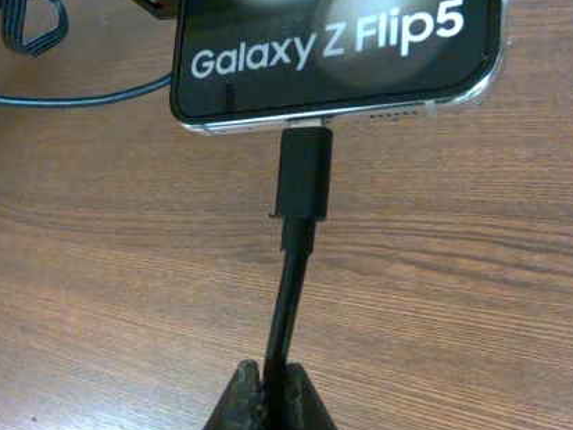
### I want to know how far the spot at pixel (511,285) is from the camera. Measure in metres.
~0.25 metres

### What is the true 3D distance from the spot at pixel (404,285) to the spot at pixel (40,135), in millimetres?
~443 millimetres

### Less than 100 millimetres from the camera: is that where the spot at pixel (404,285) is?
no

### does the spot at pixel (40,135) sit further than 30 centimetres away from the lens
yes

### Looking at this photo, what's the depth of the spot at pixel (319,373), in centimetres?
~28 centimetres

